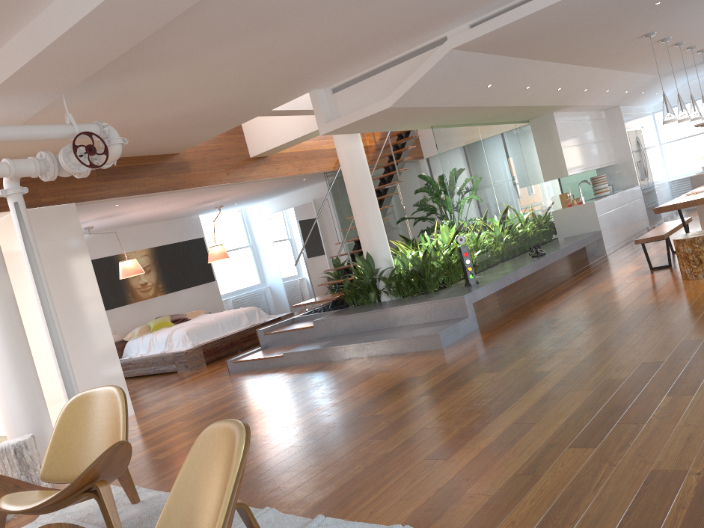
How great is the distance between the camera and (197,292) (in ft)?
40.1

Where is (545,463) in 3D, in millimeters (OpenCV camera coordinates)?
(872, 898, 2968)

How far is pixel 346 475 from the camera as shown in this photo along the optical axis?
348cm

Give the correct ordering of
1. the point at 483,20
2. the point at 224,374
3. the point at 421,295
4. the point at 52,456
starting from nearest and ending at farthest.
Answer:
the point at 52,456 < the point at 483,20 < the point at 421,295 < the point at 224,374

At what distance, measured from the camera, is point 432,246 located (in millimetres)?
8560

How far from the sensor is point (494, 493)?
2802 mm

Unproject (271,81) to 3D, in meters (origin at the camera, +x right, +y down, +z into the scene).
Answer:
(-0.71, -1.60, 5.85)

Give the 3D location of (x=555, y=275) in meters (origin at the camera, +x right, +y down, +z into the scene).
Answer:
(2.78, 0.16, 9.04)

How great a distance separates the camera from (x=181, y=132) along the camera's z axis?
6919 mm

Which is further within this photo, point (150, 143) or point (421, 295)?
point (421, 295)

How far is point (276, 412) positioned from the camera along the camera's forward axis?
5.33 m

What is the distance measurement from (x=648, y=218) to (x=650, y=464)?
1022 centimetres

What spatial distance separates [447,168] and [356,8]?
12.4 ft

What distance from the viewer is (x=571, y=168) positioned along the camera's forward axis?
1018 centimetres

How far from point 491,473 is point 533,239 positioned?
7039mm

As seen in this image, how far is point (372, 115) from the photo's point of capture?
6265mm

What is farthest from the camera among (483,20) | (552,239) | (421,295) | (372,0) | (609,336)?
(552,239)

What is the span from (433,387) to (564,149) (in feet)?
21.2

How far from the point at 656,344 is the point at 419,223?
7645mm

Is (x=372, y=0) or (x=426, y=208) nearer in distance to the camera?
(x=372, y=0)

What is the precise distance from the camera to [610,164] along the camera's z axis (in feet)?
38.5

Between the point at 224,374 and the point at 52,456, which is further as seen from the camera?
the point at 224,374

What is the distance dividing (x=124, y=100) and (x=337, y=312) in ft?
12.4
